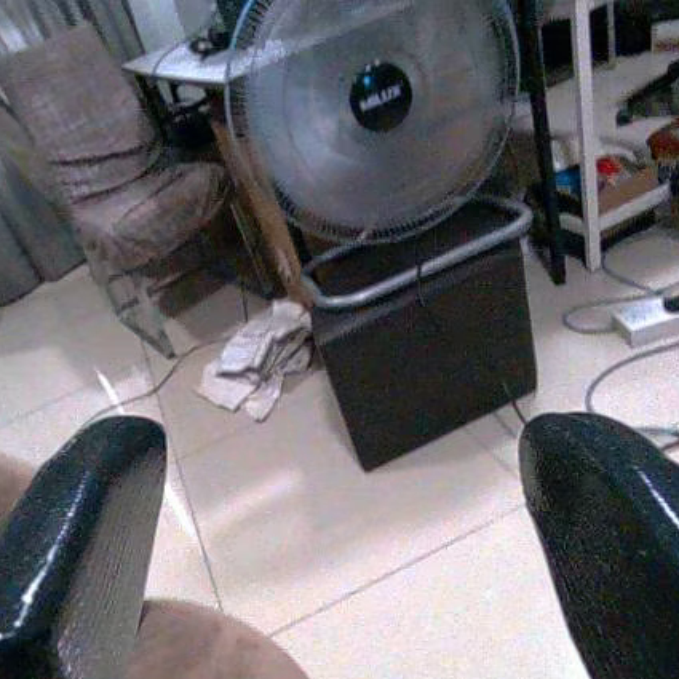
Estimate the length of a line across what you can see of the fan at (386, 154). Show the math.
Real size ≈ 40.2 cm
Opposite edges: (242, 154), (499, 154)
Size in the image = 499 − 242 = 257 px
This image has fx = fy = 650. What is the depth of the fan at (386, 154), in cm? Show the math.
Distance from the camera = focal length × real size / size in the image = 650 × 40.2 / 257 = 101.7 cm
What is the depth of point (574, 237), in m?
1.44
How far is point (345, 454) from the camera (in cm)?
121.4
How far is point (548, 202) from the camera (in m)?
1.34
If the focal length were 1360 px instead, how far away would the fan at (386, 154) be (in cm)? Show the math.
Distance from the camera = focal length × real size / size in the image = 1360 × 40.2 / 257 = 212.7 cm
